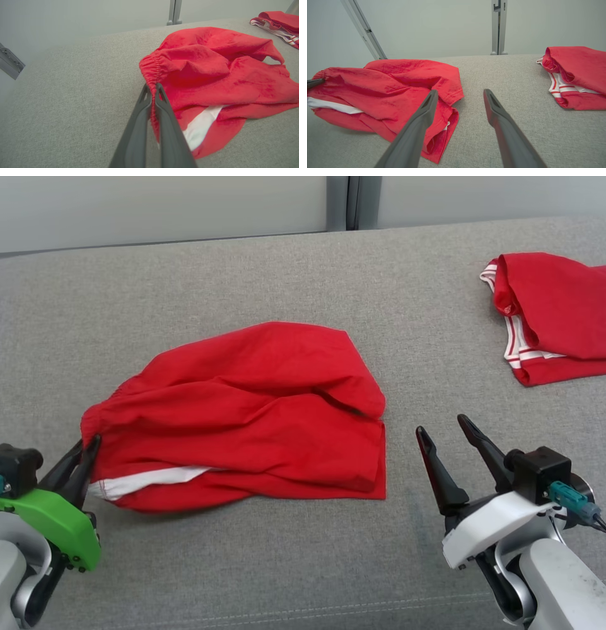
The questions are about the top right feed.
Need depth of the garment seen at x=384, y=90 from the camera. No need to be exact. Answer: 24 cm
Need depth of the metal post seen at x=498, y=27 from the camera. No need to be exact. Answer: 67 cm
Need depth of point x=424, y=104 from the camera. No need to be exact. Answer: 9 cm
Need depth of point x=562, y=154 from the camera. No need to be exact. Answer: 14 cm
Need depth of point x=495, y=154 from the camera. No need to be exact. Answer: 16 cm
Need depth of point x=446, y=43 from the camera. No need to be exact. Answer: 82 cm
